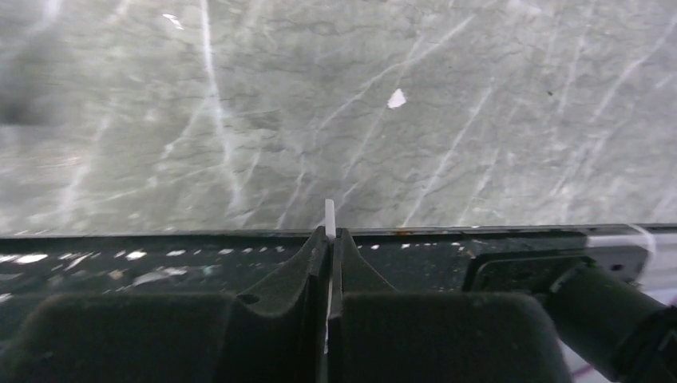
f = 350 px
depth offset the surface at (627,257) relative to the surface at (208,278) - 12.2 centimetres
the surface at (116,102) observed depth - 13.3 centimetres
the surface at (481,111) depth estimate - 19.5 centimetres
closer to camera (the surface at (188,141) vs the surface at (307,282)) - the surface at (307,282)
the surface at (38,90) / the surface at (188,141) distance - 5.2 centimetres
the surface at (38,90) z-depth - 12.4 centimetres
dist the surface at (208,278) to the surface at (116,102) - 9.0 centimetres
